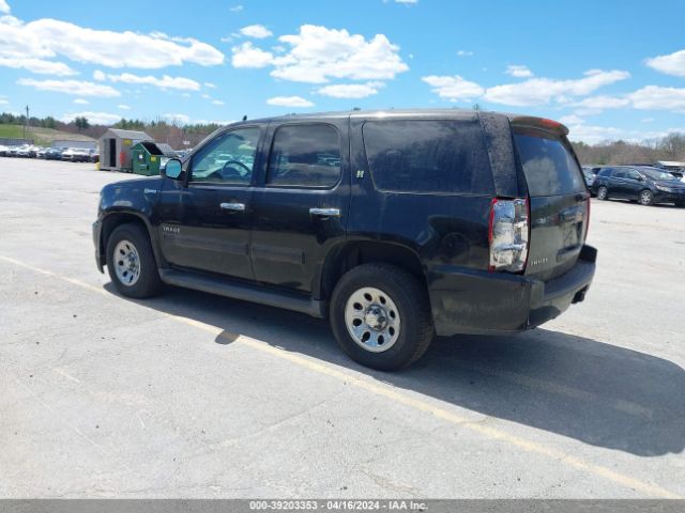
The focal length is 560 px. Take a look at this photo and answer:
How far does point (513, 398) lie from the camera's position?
3951 millimetres

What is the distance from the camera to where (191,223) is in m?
5.37

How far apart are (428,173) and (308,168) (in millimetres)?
1100

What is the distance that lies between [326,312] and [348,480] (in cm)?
194

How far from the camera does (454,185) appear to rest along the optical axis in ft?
12.7

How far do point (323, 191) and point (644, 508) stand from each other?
2.93 m

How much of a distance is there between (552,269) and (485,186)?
945 mm

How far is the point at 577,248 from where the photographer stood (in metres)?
4.67

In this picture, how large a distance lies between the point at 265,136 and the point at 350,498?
3.22 metres

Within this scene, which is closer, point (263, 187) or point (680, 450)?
point (680, 450)

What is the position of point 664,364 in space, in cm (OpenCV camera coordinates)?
(268, 91, 470)

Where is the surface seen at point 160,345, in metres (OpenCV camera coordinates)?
(-1.53, 0.75, 4.73)

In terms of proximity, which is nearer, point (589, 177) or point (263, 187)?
point (263, 187)

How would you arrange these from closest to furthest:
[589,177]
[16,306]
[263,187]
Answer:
[263,187], [16,306], [589,177]

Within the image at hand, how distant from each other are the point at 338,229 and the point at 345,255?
0.99ft

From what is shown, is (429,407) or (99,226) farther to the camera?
(99,226)

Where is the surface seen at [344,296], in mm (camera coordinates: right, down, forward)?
(12, 312, 4379)

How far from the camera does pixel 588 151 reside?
262ft

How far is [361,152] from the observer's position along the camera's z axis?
171 inches

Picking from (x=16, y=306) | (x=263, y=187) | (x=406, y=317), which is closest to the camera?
(x=406, y=317)

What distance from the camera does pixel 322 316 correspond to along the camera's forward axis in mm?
4684

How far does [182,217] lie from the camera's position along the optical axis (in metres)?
5.44

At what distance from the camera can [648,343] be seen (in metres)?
5.27
